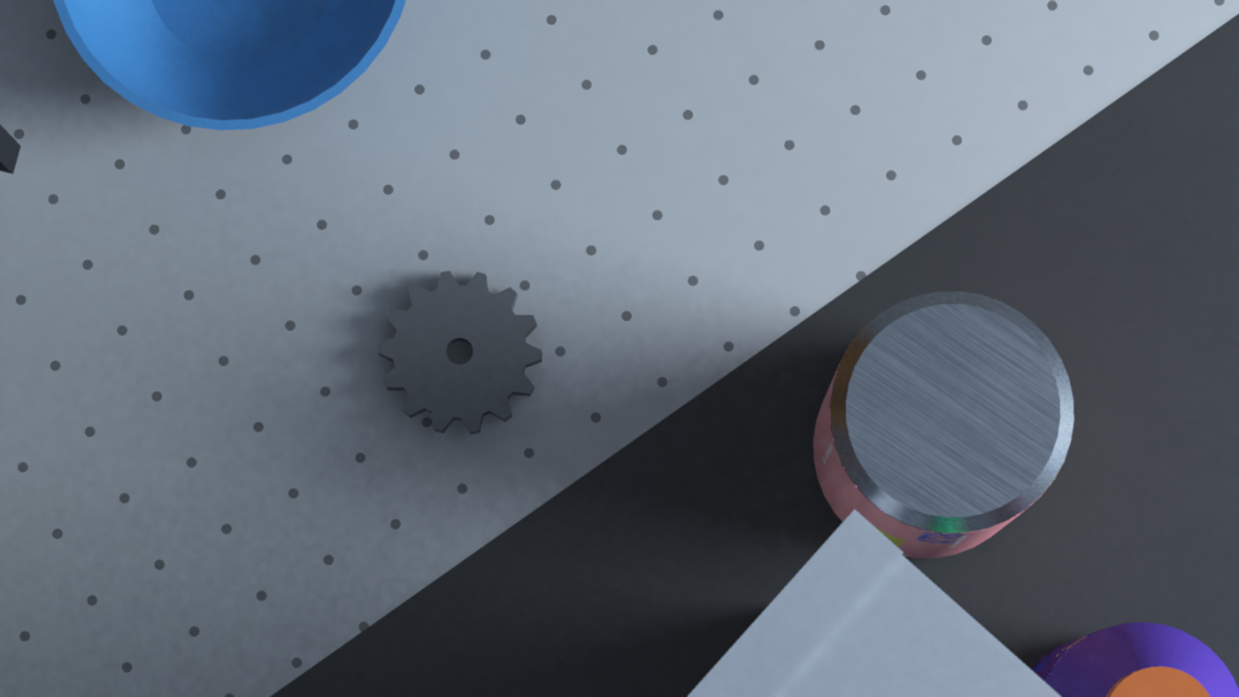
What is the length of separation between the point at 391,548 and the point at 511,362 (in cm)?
6.7

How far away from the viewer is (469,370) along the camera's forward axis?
121.9cm

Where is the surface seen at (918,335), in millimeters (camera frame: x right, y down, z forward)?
(81, -3, 1105)

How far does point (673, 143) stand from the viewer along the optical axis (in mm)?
1235

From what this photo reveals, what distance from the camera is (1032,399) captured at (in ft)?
3.620

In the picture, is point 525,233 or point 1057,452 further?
point 525,233

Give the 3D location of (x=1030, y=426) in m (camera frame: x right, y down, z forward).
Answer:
(0.111, 0.021, 1.102)

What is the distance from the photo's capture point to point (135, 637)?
1.220m

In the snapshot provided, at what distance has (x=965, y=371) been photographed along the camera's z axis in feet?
3.623

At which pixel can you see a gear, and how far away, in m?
(448, 326), 1.221 m

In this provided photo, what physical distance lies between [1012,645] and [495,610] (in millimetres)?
155

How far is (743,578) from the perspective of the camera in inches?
48.05

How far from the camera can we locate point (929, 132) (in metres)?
1.235

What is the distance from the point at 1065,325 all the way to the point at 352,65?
0.745 feet

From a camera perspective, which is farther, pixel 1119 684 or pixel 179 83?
pixel 179 83

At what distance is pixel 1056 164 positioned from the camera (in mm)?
1234

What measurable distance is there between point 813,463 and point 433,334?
0.120 metres
